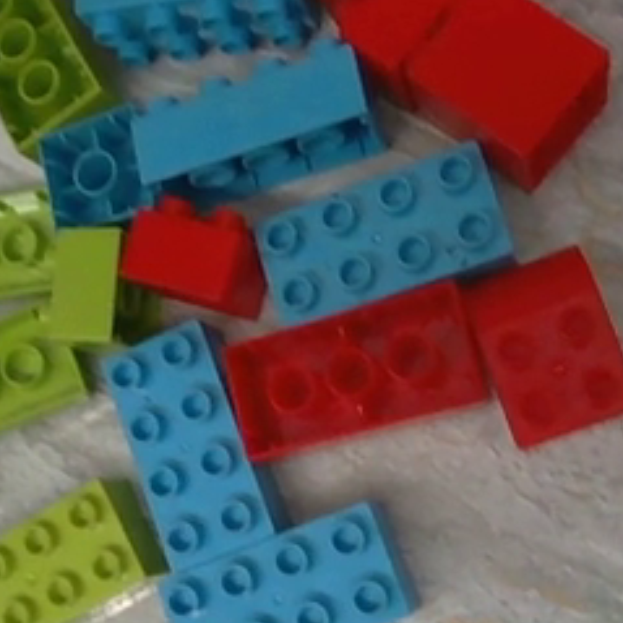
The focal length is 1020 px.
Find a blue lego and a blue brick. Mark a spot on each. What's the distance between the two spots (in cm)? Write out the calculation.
Blue lego: at (423, 222), depth: about 26.3 cm
Blue brick: at (303, 593), depth: about 26.7 cm
Difference across the image: about 10.1 cm
Depth difference = 26.7 - 26.3 = 0.4 cm
Straight-line distance = sqrt(difference across the image^2 + depth difference^2) = sqrt(10.1^2 + 0.4^2) = 10.1 cm
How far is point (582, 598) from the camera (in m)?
0.263
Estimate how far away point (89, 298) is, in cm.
27.8
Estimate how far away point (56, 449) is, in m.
0.313
